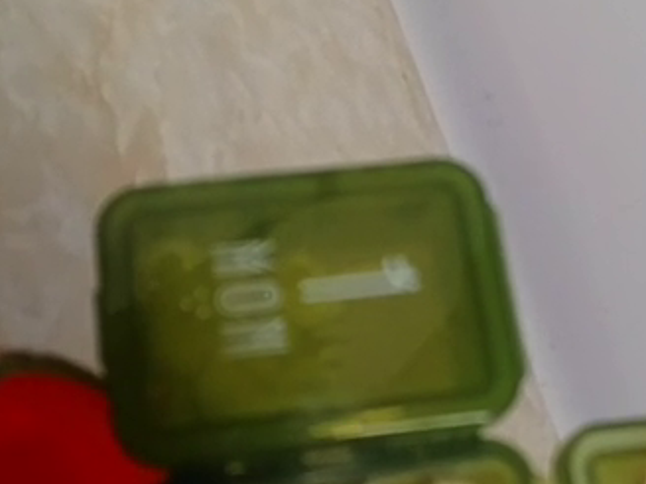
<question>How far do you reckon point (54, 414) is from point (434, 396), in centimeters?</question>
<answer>Roughly 4 cm in a straight line.</answer>
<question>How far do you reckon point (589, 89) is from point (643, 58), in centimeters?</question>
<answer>Roughly 3 cm in a straight line.</answer>
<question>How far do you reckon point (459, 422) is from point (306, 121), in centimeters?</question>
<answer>Roughly 28 cm in a straight line.</answer>
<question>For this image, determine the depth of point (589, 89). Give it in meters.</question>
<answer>I'd estimate 0.45 m.</answer>
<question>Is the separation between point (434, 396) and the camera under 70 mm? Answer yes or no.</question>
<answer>No.</answer>
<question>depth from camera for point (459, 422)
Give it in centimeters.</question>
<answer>Roughly 9 cm.</answer>
